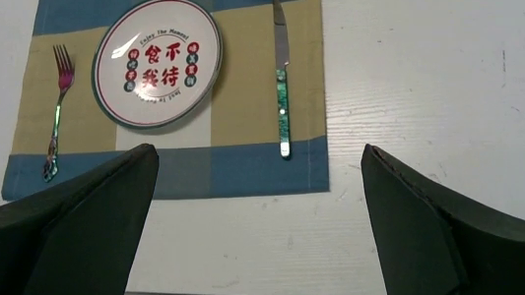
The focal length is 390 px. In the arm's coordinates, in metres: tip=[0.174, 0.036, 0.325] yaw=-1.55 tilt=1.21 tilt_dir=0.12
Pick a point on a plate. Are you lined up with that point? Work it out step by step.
Plate: pixel (158, 59)
Going straight down, the gripper lands at: (338, 205)
Gap right in the image ≈ -0.247 m
Gap up in the image ≈ 0.206 m
Image right, in the arm's axes = (cos(yaw), sin(yaw)) = (cos(-1.55), sin(-1.55)) = (0.021, -1.000)
Image up, in the arm's axes = (-sin(yaw), cos(yaw)) = (1.000, 0.021)
Move = gap right × image right + gap up × image up = -0.247 × (0.021, -1.000) + 0.206 × (1.000, 0.021) = (0.201, 0.251) m
New position = tip + move = (0.174, 0.036) + (0.201, 0.251) = (0.375, 0.287) m
Length of the move = √(0.201² + 0.251²) = 0.322 m
Lined up (within 0.02 m)? 0.322 ≥ 0.02, so no
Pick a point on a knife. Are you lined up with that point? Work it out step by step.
Knife: pixel (282, 50)
Going straight down, the gripper lands at: (338, 205)
Gap right in the image ≈ -0.065 m
Gap up in the image ≈ 0.200 m
Image right, in the arm's axes = (cos(yaw), sin(yaw)) = (cos(-1.55), sin(-1.55)) = (0.021, -1.000)
Image up, in the arm's axes = (-sin(yaw), cos(yaw)) = (1.000, 0.021)
Move = gap right × image right + gap up × image up = -0.065 × (0.021, -1.000) + 0.200 × (1.000, 0.021) = (0.199, 0.069) m
New position = tip + move = (0.174, 0.036) + (0.199, 0.069) = (0.373, 0.105) m
Length of the move = √(0.199² + 0.069²) = 0.211 m
Lined up (within 0.02 m)? 0.211 ≥ 0.02, so no
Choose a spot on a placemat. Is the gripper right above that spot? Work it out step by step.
Placemat: pixel (219, 152)
Going straight down, the gripper lands at: (338, 205)
Gap right in the image ≈ -0.148 m
Gap up in the image ≈ 0.067 m
Image right, in the arm's axes = (cos(yaw), sin(yaw)) = (cos(-1.55), sin(-1.55)) = (0.021, -1.000)
Image up, in the arm's axes = (-sin(yaw), cos(yaw)) = (1.000, 0.021)
Move = gap right × image right + gap up × image up = -0.148 × (0.021, -1.000) + 0.067 × (1.000, 0.021) = (0.064, 0.149) m
New position = tip + move = (0.174, 0.036) + (0.064, 0.149) = (0.238, 0.185) m
Length of the move = √(0.064² + 0.149²) = 0.162 m
Lined up (within 0.02 m)? 0.162 ≥ 0.02, so no
